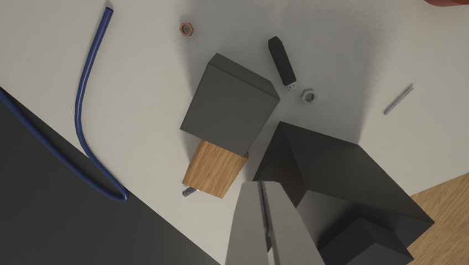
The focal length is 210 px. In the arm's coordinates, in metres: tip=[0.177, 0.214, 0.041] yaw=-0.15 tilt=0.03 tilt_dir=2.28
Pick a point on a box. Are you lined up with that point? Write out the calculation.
Box: pixel (336, 186)
Where the gripper would land: (252, 117)
Gap right in the image ≈ 0.053 m
Gap up in the image ≈ -0.034 m
Image right, in the arm's axes = (cos(yaw), sin(yaw)) = (cos(-0.15), sin(-0.15)) = (0.989, -0.149)
Image up, in the arm's axes = (-sin(yaw), cos(yaw)) = (0.149, 0.989)
Move = gap right × image right + gap up × image up = 0.053 × (0.989, -0.149) + (-0.034) × (0.149, 0.989) = (0.047, -0.042) m
Goal = tip + move = (0.177, 0.214) + (0.047, -0.042) = (0.224, 0.172) m
Distance to move = √(0.047² + (-0.042)²) = 0.063 m
Lined up (within 0.02 m)? 0.063 ≥ 0.02, so no
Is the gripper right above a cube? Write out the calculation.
Cube: pixel (229, 105)
Where the gripper would land: (252, 117)
Gap right in the image ≈ -0.015 m
Gap up in the image ≈ 0.009 m
Image right, in the arm's axes = (cos(yaw), sin(yaw)) = (cos(-0.15), sin(-0.15)) = (0.989, -0.149)
Image up, in the arm's axes = (-sin(yaw), cos(yaw)) = (0.149, 0.989)
Move = gap right × image right + gap up × image up = -0.015 × (0.989, -0.149) + 0.009 × (0.149, 0.989) = (-0.013, 0.011) m
Goal = tip + move = (0.177, 0.214) + (-0.013, 0.011) = (0.164, 0.225) m
Distance to move = √((-0.013)² + 0.011²) = 0.017 m
Lined up (within 0.02 m)? 0.017 < 0.02, so yes
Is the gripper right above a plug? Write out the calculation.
Plug: pixel (282, 63)
Where the gripper would land: (252, 117)
Gap right in the image ≈ 0.027 m
Gap up in the image ≈ 0.030 m
Image right, in the arm's axes = (cos(yaw), sin(yaw)) = (cos(-0.15), sin(-0.15)) = (0.989, -0.149)
Image up, in the arm's axes = (-sin(yaw), cos(yaw)) = (0.149, 0.989)
Move = gap right × image right + gap up × image up = 0.027 × (0.989, -0.149) + 0.030 × (0.149, 0.989) = (0.031, 0.026) m
Goal = tip + move = (0.177, 0.214) + (0.031, 0.026) = (0.208, 0.240) m
Distance to move = √(0.031² + 0.026²) = 0.040 m
Lined up (within 0.02 m)? 0.040 ≥ 0.02, so no
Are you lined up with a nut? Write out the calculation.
Nut: pixel (312, 99)
Where the gripper would land: (252, 117)
Gap right in the image ≈ 0.058 m
Gap up in the image ≈ -0.002 m
Image right, in the arm's axes = (cos(yaw), sin(yaw)) = (cos(-0.15), sin(-0.15)) = (0.989, -0.149)
Image up, in the arm's axes = (-sin(yaw), cos(yaw)) = (0.149, 0.989)
Move = gap right × image right + gap up × image up = 0.058 × (0.989, -0.149) + (-0.002) × (0.149, 0.989) = (0.057, -0.011) m
Goal = tip + move = (0.177, 0.214) + (0.057, -0.011) = (0.234, 0.203) m
Distance to move = √(0.057² + (-0.011)²) = 0.058 m
Lined up (within 0.02 m)? 0.058 ≥ 0.02, so no
